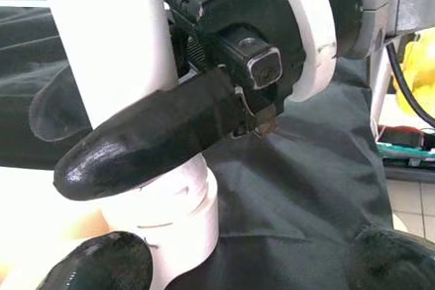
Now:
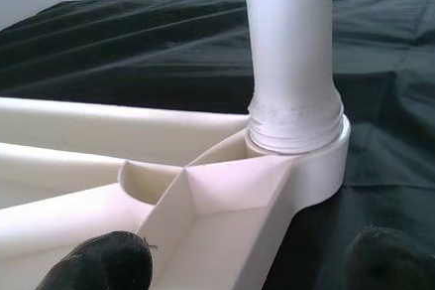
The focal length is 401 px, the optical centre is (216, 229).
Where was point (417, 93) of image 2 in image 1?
[283, 127]
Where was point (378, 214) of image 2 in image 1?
[244, 270]
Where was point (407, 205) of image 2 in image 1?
[273, 257]
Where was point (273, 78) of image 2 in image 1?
hidden
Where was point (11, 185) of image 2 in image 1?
out of view
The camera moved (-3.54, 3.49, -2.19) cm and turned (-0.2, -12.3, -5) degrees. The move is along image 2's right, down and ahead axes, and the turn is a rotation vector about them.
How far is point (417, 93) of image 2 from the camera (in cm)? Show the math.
In image 1: (283, 127)
Lens distortion: small
Corrected for the turn = (283, 127) rotated by (0.2, 12.3, 5) degrees = (386, 129)
Parallax in y = 129 - 93 = 36 px
Pixels from centre = 129 - 229 = -100 px
Depth = (focal length × move down - pixels from centre × move ahead) / parallax = (401 × 3.49 - (-100) × (-2.19)) / 36 = (1399.49 - 219) / 36 = 1180.49 / 36 = 32.8 cm
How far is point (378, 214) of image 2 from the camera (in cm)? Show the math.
In image 1: (244, 270)
Lens distortion: small
Corrected for the turn = (244, 270) rotated by (0.2, 12.3, 5) degrees = (329, 276)
Parallax in y = 276 - 214 = 62 px
Pixels from centre = 276 - 229 = 47 px
Depth = (focal length × move down - pixels from centre × move ahead) / parallax = (401 × 3.49 - 47 × (-2.19)) / 62 = (1399.49 - (-102.93)) / 62 = 1502.42 / 62 = 24.2 cm
